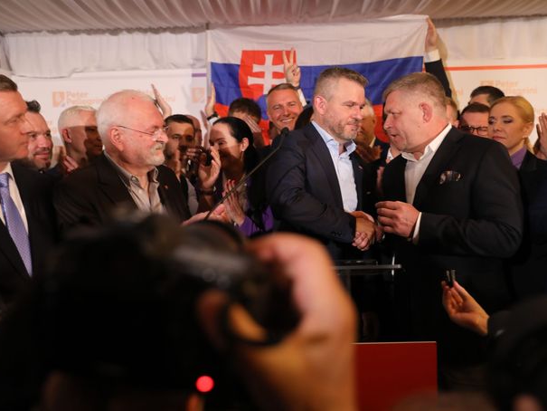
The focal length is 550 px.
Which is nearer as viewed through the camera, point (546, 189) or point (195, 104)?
point (546, 189)

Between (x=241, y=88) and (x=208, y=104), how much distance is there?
49cm

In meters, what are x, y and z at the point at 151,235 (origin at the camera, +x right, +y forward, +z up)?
(-0.10, 0.43, -0.02)

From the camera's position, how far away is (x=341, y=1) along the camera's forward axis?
20.2 feet

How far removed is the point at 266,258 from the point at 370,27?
6.74m

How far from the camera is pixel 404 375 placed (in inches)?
55.0

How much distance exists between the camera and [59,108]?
300 inches

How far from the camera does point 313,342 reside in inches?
17.5

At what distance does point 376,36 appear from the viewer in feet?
21.9

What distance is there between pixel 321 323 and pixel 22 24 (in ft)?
26.0

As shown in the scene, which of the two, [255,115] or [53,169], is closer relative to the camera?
[53,169]

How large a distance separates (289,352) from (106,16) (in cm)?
715

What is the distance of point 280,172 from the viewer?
10.7ft

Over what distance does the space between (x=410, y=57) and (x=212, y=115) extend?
2.46 m

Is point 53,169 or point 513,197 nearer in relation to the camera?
point 513,197

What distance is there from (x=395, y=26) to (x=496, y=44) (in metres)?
1.39

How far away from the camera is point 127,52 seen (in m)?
7.50

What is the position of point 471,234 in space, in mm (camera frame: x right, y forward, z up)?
(902, 2492, -134)

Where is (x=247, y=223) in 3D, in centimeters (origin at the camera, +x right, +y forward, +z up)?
(-18, 371, -12)

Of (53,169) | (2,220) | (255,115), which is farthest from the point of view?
(255,115)

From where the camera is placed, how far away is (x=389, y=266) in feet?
6.96

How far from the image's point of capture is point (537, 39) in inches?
270

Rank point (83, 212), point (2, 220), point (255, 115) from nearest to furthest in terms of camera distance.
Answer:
1. point (2, 220)
2. point (83, 212)
3. point (255, 115)
